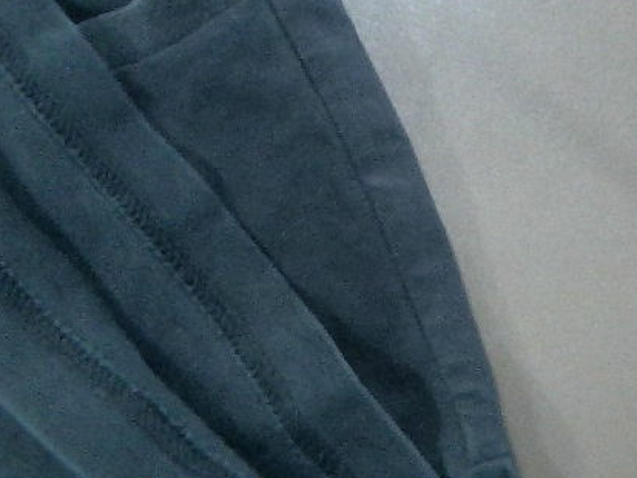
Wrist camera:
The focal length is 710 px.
Q: distance between the spot at [502, 131] and the spot at [431, 188] in centimeters?
=> About 2.2 cm
Depth estimate for the spot at [494, 63], please. I need it in centimeters.
=> About 17.4 cm
Tell me the distance between the camera and the spot at [576, 43]. I need it in centimeters.
=> About 17.0 cm
Distance of the spot at [266, 228] from camera < 9.6 cm? Answer yes or no.
=> No
Say the depth of the spot at [104, 464]. I need it in centimeters.
=> About 17.2 cm
How far away does the spot at [431, 188] sit from the point where this was shot in centimeters?
=> About 17.5 cm
